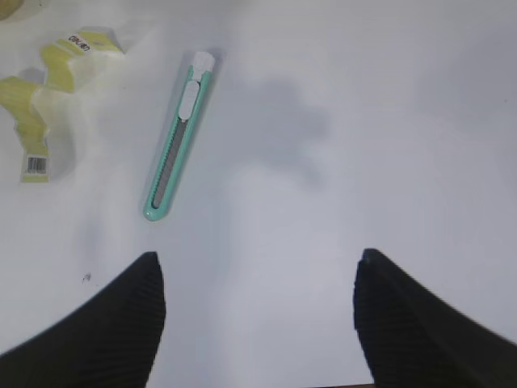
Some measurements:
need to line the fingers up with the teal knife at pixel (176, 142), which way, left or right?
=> Left
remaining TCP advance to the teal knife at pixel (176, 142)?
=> Roughly 17.2 centimetres
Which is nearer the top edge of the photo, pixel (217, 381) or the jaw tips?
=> The jaw tips
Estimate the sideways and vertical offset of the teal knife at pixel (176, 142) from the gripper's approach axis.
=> Left by 5.4 centimetres, down by 2.1 centimetres
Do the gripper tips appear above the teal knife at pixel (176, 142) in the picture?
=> No
